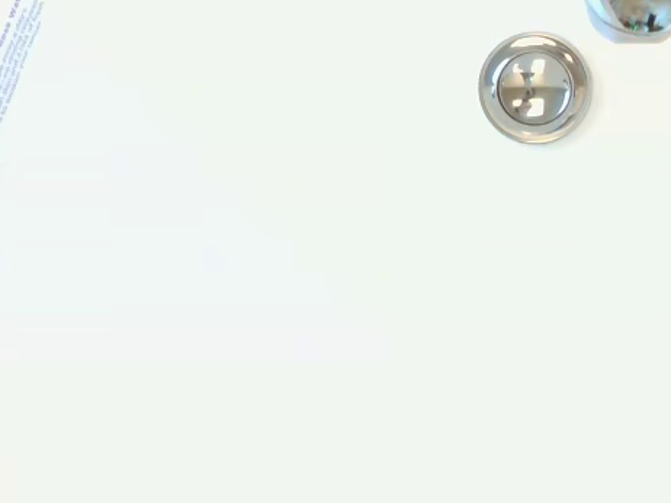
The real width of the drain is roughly 5.8 cm.
